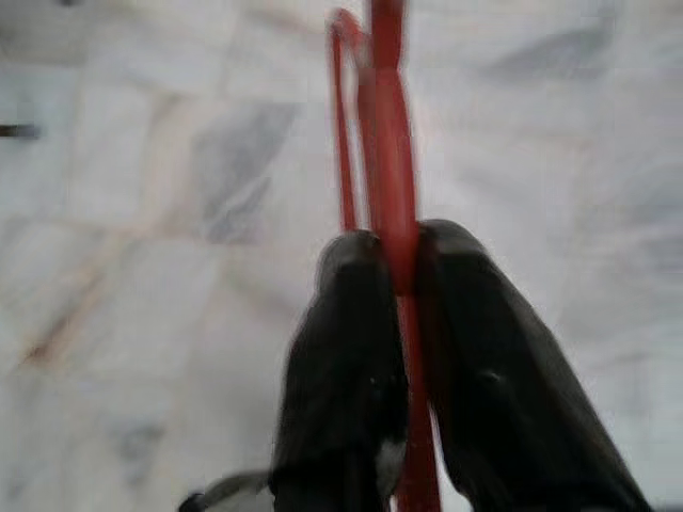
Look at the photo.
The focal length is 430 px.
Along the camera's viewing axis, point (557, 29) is 0.737 m out.
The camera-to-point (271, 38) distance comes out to 0.759 m.
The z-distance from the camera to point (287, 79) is 0.742 m.
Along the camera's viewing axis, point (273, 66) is 0.750 m out.
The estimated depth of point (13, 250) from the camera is 0.774 m.
